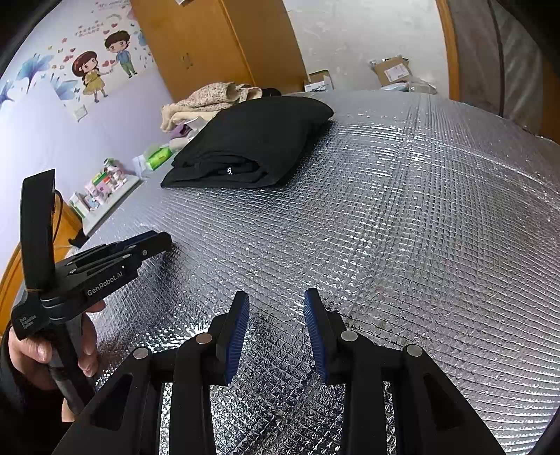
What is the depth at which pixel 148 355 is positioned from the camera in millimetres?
62

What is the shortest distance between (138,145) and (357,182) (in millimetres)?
1594

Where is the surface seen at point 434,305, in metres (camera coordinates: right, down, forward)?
(0.089, 0.037, 0.096)

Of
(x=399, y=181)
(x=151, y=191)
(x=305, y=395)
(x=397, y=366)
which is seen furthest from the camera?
(x=151, y=191)

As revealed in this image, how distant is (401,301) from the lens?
0.11 meters

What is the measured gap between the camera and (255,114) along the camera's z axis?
24.7 centimetres

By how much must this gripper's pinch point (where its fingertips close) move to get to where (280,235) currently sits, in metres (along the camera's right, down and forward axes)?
(0.000, -0.041, 0.040)

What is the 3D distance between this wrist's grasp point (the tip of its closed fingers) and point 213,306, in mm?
51

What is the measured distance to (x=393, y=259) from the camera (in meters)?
0.12

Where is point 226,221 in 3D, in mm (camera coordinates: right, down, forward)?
(-50, -18, 201)

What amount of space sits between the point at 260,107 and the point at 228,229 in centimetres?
18.4

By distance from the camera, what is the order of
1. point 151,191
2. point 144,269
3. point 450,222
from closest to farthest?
point 450,222 → point 144,269 → point 151,191

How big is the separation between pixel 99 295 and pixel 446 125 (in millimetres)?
451

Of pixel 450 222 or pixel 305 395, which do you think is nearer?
pixel 305 395

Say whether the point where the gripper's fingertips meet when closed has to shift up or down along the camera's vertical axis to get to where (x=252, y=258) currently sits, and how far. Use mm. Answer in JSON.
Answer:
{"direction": "up", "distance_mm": 23}

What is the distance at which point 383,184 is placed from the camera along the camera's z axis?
0.561 feet

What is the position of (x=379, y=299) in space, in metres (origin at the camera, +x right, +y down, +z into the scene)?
(0.058, 0.034, 0.112)

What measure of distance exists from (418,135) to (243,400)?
32.3cm

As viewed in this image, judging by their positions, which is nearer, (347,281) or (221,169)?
(347,281)

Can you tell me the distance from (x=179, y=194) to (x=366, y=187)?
0.24m

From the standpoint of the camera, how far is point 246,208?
20.4cm

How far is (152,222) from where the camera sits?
0.824ft

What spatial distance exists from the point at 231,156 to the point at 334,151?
11.7 cm

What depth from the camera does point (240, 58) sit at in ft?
2.53

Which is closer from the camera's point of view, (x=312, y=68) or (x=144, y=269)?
(x=144, y=269)

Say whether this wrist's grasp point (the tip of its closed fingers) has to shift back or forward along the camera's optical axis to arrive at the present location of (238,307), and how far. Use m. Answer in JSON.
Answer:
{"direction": "back", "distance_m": 0.030}

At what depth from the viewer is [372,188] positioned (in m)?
0.17
